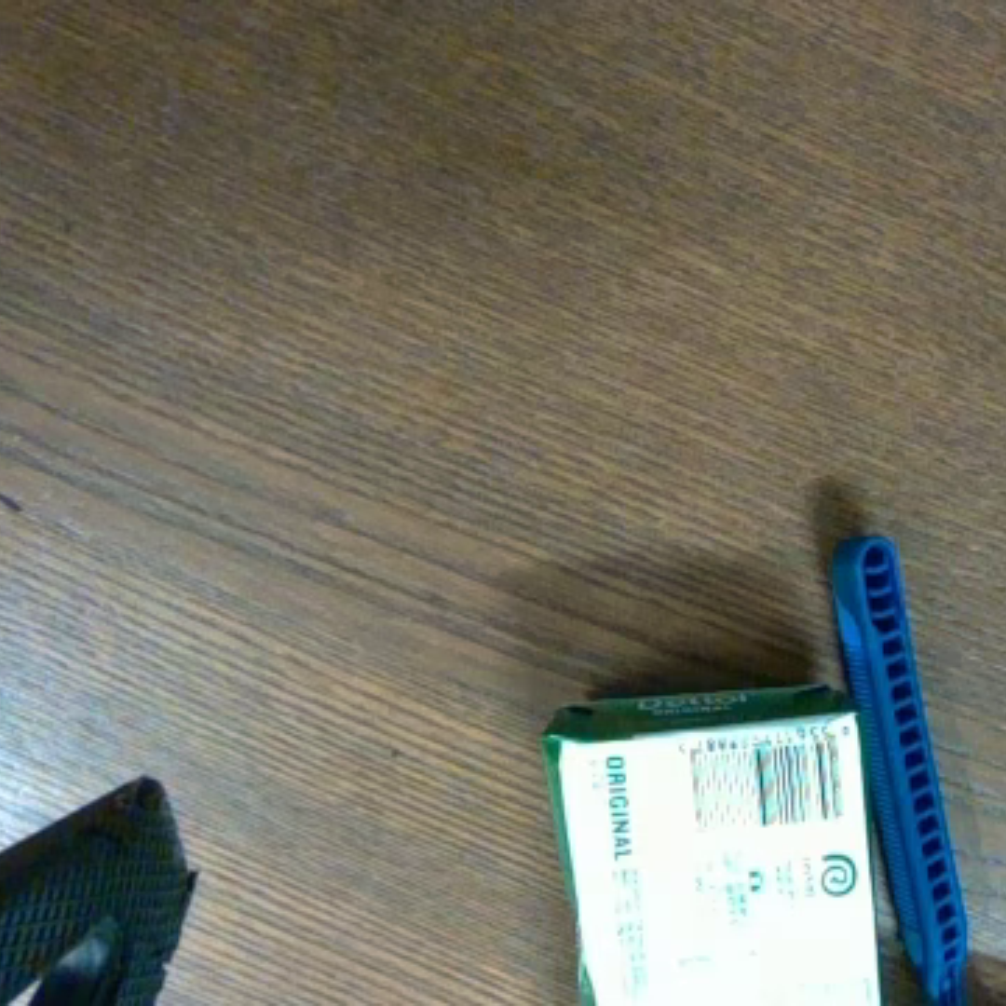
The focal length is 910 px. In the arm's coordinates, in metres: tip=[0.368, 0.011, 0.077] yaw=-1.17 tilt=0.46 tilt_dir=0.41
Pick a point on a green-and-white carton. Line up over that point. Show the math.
Green-and-white carton: at (711, 814)
Where the gripper would land: (624, 681)
Gap right in the picture ~ 0.015 m
Gap up in the picture ~ -0.018 m
Picture right, in the arm's axes = (cos(yaw), sin(yaw)) = (cos(-1.17), sin(-1.17)) = (0.390, -0.921)
Picture up, in the arm's axes = (-sin(yaw), cos(yaw)) = (0.921, 0.390)
Move = gap right * picture right + gap up * picture up = 0.015 * (0.390, -0.921) + (-0.018) * (0.921, 0.390) = (-0.011, -0.021) m
Goal = tip + move = (0.368, 0.011) + (-0.011, -0.021) = (0.357, -0.010) m
Length of the move = sqrt((-0.011)**2 + (-0.021)**2) = 0.024 m
Lined up before moving (within 0.02 m)? 0.024 >= 0.02, so no
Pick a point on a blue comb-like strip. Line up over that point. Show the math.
Blue comb-like strip: at (864, 563)
Where the gripper would land: (624, 681)
Gap right in the picture ~ 0.046 m
Gap up in the picture ~ 0.023 m
Picture right, in the arm's axes = (cos(yaw), sin(yaw)) = (cos(-1.17), sin(-1.17)) = (0.390, -0.921)
Picture up, in the arm's axes = (-sin(yaw), cos(yaw)) = (0.921, 0.390)
Move = gap right * picture right + gap up * picture up = 0.046 * (0.390, -0.921) + 0.023 * (0.921, 0.390) = (0.039, -0.033) m
Goal = tip + move = (0.368, 0.011) + (0.039, -0.033) = (0.407, -0.022) m
Length of the move = sqrt(0.039**2 + (-0.033)**2) = 0.051 m
Lined up before moving (within 0.02 m)? 0.051 >= 0.02, so no
